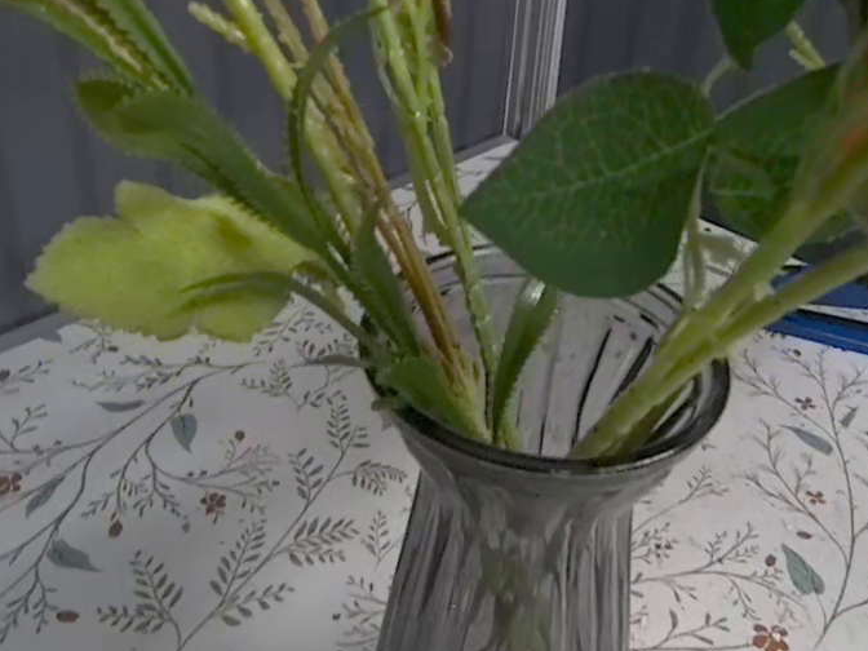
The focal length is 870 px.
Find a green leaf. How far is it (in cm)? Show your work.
Pixel: (588, 204)
Opposite edges: (530, 273), (699, 92)
Size in pixels = √((699 − 530)² + (273 − 92)²) = 248 px
Physical size ≈ 3.6 cm
Depth = focal length × physical size ÷ size in pixels = 870 × 3.6 ÷ 248 = 12.6 cm
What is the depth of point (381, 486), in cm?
48.1
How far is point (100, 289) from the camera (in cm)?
18.5
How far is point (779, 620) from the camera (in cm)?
43.2
